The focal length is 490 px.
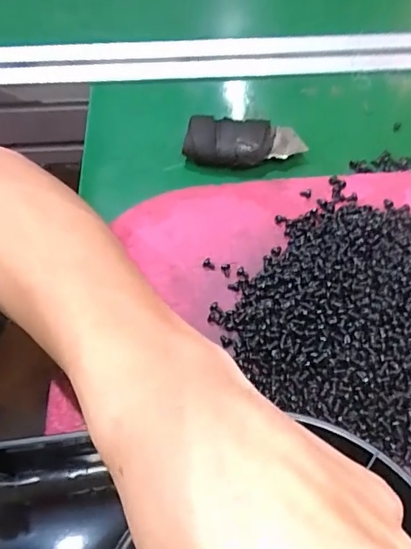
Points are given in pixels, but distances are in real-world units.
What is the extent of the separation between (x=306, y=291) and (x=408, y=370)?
5.8cm

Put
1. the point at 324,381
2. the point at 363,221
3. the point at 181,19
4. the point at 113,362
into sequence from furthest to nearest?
the point at 181,19 > the point at 363,221 > the point at 324,381 > the point at 113,362

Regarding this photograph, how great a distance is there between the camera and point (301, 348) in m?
0.225

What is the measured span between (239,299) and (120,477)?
12.3cm

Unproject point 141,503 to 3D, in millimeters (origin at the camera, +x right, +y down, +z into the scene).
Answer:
(-17, 63, 134)

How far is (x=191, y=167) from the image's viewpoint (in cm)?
30.1

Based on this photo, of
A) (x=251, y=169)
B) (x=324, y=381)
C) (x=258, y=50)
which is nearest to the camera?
(x=324, y=381)

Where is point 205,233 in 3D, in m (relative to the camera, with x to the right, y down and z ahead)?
(0.000, -0.023, 0.268)

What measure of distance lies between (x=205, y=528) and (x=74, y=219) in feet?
0.468

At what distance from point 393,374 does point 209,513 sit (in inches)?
4.85

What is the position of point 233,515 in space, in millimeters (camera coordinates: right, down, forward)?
(7, 61, 123)

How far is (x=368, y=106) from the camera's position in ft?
1.022

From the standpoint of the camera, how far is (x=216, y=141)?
0.288 meters

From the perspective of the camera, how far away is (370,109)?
31.1cm

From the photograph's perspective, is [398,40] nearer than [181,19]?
Yes

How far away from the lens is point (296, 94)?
1.062 feet

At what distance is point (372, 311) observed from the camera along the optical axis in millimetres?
224

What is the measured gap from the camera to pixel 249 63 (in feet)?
1.150

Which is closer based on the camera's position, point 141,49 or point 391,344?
point 391,344

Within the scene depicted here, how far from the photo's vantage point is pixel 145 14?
19.88 inches

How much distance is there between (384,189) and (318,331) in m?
0.105

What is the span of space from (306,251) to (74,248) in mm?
116

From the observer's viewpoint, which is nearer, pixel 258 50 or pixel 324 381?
pixel 324 381
